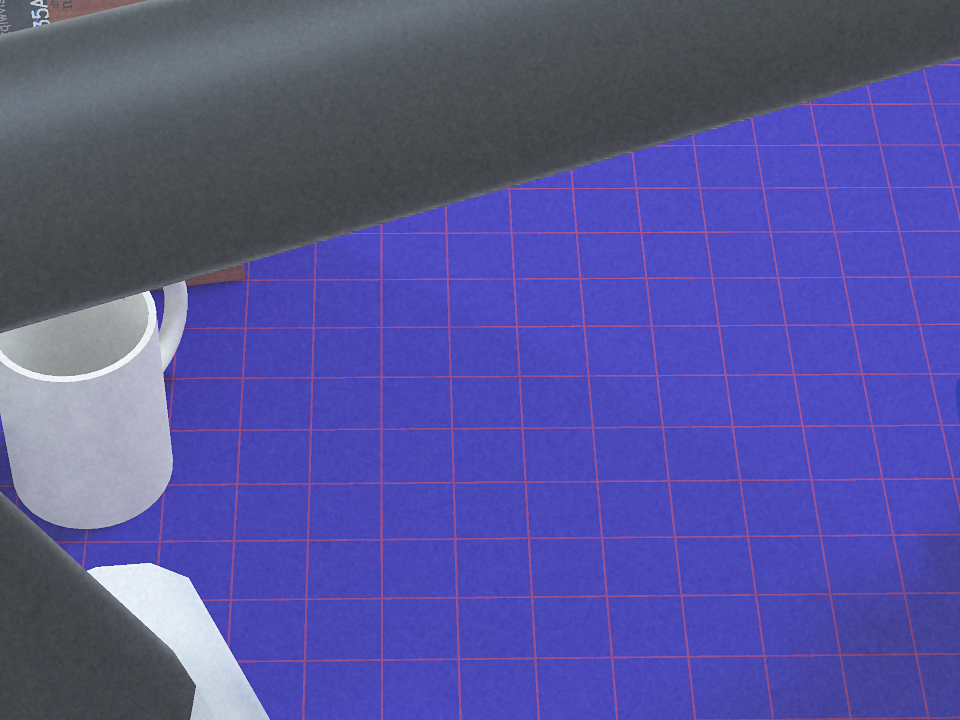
If I drew a straight line from the mug located at (94, 419) to point (763, 18), how long would it be? 16.0 inches
Calculate the distance from point (680, 274) to point (636, 403). 3.4 inches
Find the distance between the mug located at (94, 419) and the camera. 37.0 inches
